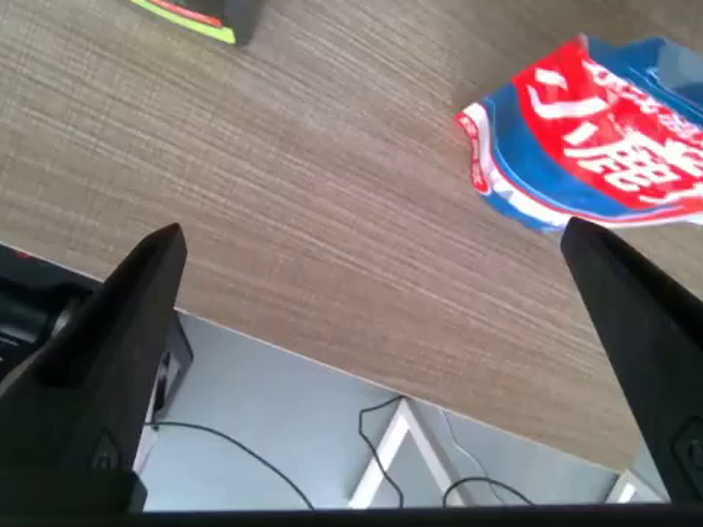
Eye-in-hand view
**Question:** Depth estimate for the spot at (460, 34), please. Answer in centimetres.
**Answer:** about 25.7 centimetres

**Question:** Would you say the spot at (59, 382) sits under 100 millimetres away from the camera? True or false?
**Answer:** true

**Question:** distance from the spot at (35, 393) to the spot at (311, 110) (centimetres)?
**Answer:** about 20.9 centimetres

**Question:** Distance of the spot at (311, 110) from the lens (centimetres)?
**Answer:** about 25.1 centimetres

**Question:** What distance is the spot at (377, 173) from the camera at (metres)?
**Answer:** about 0.265 metres

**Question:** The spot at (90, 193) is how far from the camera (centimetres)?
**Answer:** about 23.9 centimetres

